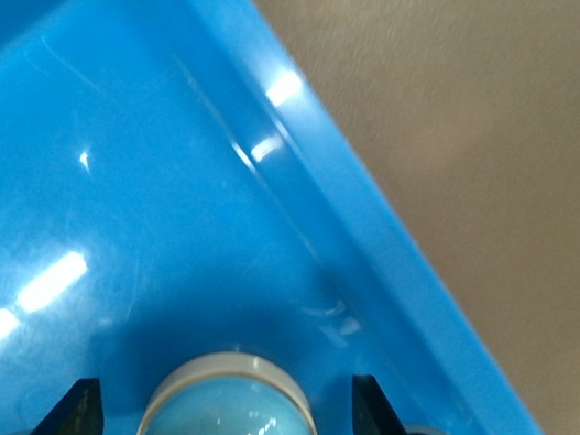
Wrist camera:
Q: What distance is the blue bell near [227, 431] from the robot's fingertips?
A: That's about 27 millimeters.
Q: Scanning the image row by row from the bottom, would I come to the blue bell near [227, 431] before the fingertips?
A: Yes.
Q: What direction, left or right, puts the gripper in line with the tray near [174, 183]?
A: Going by the photo, left.
